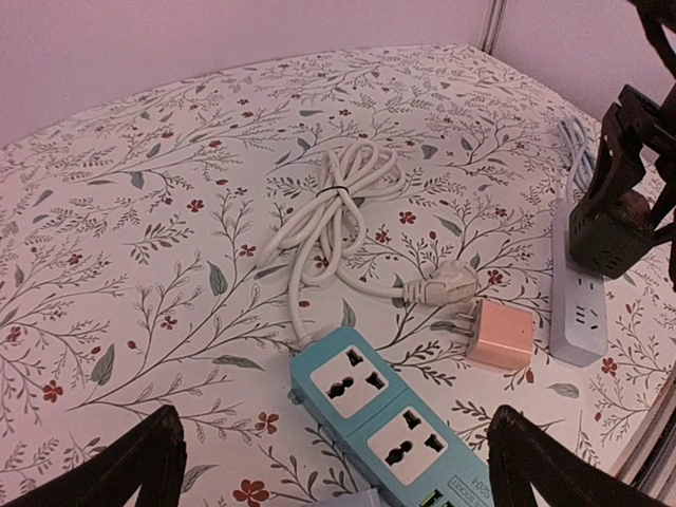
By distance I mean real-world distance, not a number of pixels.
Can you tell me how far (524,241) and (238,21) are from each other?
0.526 meters

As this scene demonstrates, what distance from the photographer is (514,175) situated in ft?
1.266

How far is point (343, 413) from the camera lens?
18.1 cm

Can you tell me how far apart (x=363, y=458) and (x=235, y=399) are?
0.301ft

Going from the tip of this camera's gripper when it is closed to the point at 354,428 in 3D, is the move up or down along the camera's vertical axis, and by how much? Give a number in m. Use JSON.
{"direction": "down", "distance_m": 0.044}

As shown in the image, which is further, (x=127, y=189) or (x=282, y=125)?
(x=282, y=125)

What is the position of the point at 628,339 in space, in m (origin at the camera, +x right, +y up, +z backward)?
(0.269, -0.084, -0.245)

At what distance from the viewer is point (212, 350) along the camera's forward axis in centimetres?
23.1

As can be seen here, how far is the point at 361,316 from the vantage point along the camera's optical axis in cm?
25.6

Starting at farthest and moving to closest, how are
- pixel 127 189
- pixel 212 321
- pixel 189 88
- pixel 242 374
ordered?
pixel 189 88, pixel 127 189, pixel 212 321, pixel 242 374

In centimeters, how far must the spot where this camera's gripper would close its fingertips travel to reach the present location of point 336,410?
9.6

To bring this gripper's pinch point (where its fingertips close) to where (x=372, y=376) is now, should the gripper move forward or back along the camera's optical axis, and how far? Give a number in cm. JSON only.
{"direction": "forward", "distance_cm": 10.6}

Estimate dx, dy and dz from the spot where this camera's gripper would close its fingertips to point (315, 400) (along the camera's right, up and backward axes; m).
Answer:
(-0.011, -0.031, -0.092)

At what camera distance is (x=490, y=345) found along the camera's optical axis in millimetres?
216

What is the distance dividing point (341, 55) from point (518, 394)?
60.5cm

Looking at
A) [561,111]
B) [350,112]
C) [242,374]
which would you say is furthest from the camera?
[561,111]

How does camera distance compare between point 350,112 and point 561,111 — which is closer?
point 350,112

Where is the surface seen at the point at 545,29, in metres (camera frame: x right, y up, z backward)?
(0.472, 0.489, -0.607)

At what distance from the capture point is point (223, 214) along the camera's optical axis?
315mm

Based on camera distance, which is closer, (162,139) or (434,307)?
(434,307)

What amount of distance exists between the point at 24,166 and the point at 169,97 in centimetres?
24.0

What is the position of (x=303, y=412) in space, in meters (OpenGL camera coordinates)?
(-0.019, -0.103, -0.208)

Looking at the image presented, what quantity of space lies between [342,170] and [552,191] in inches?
10.21

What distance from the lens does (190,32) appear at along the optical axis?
1.523 feet

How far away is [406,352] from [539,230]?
0.666 ft

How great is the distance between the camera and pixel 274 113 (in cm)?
43.8

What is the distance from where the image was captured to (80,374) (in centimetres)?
20.5
